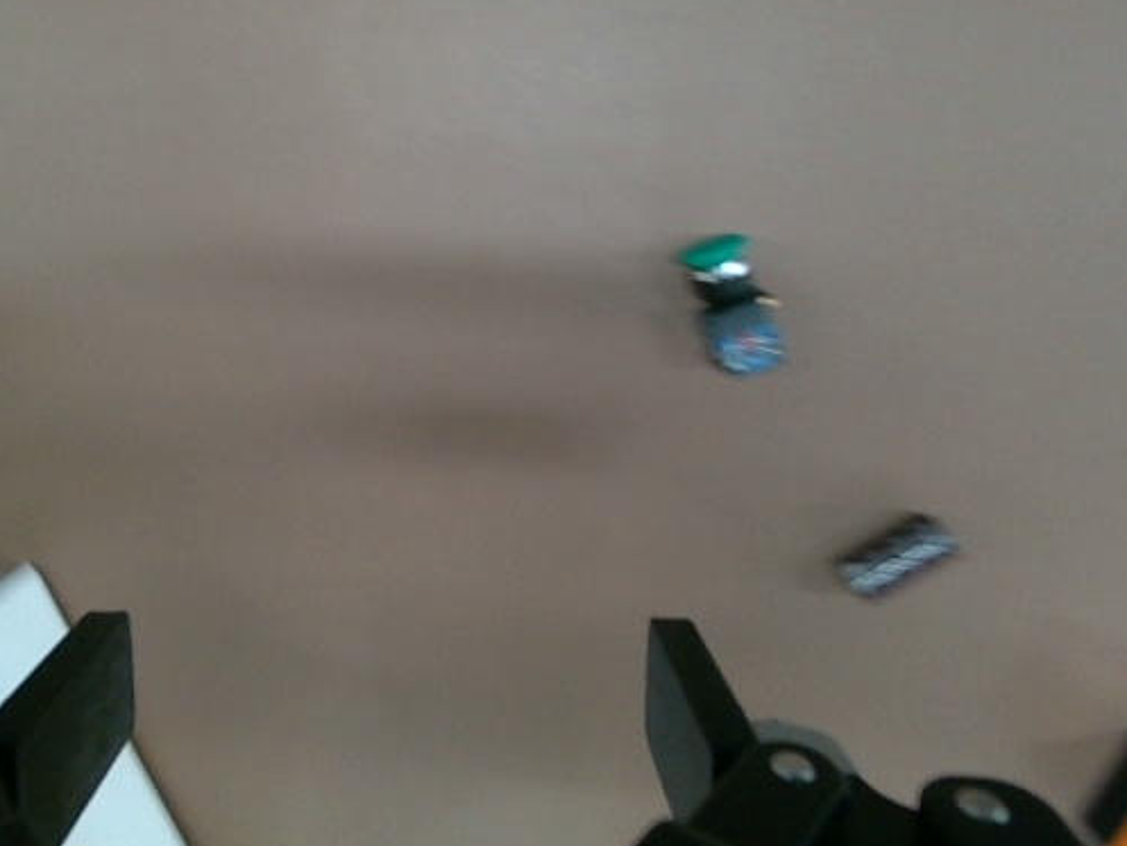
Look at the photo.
The maximum extent of the small dark cylinder is roughly 67 millimetres.
The distance between the camera and the small dark cylinder comes out to 526 millimetres.
